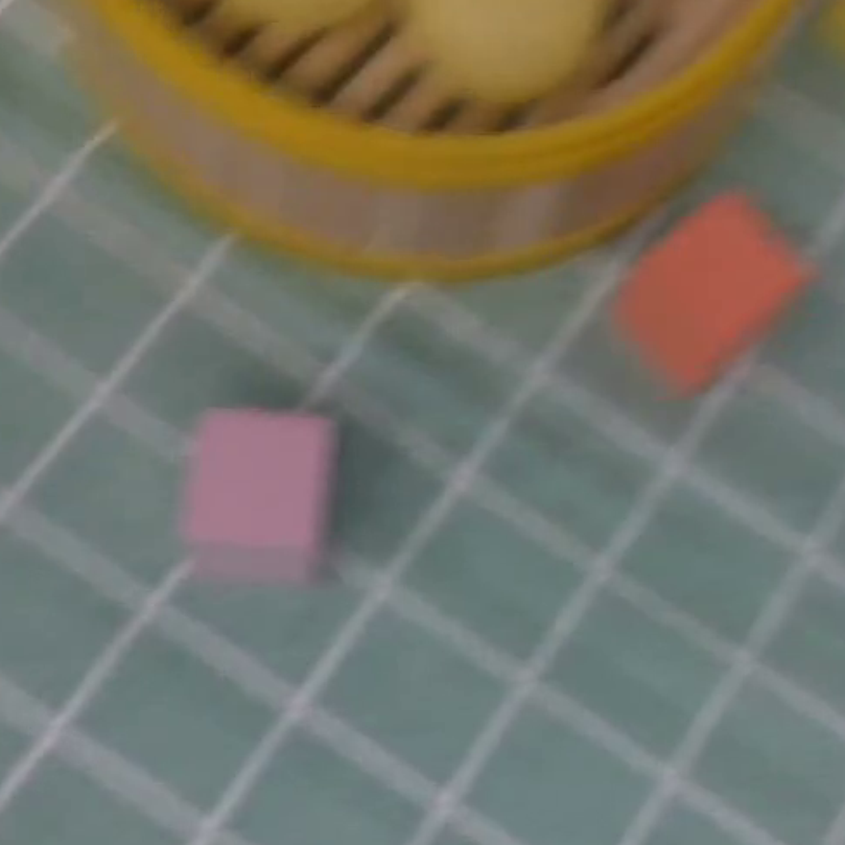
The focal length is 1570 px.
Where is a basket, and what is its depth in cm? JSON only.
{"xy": [376, 174], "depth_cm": 40.6}
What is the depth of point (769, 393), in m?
0.480
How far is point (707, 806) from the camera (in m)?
0.429
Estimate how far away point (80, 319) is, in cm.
47.8
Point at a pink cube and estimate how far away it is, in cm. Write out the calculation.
Position in the image: (260, 477)
Opposite edges: (249, 580), (265, 413)
Span in pixels = sqrt((265 - 249)**2 + (580 - 413)**2) = 168 px
Real span ~ 4.6 cm
Distance from the camera = focal length * real span / span in pixels = 1570 * 4.6 / 168 = 43.0 cm
